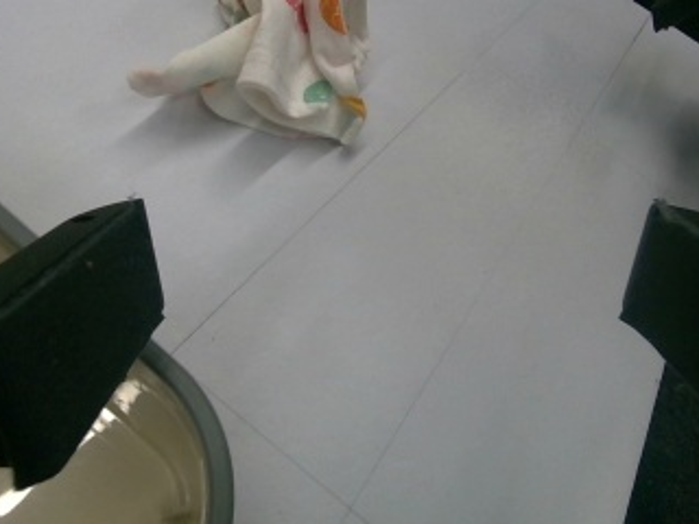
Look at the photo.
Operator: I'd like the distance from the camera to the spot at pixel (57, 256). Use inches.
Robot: about 3 in
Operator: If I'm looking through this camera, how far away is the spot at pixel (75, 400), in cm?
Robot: about 7 cm
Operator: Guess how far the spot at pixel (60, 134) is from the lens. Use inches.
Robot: about 9 in
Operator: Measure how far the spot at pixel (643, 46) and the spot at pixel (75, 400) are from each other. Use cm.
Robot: about 53 cm
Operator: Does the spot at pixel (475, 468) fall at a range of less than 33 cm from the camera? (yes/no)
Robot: yes
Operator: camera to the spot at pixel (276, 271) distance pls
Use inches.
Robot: about 9 in
